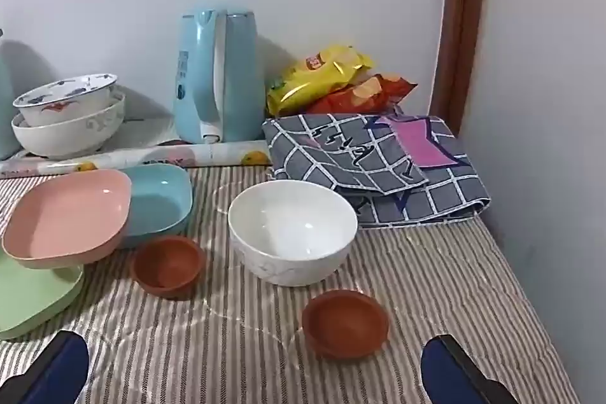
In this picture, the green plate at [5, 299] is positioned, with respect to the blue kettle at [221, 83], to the left.
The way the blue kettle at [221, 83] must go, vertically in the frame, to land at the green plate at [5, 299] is down.
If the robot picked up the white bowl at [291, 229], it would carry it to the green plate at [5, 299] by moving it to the left in the frame.
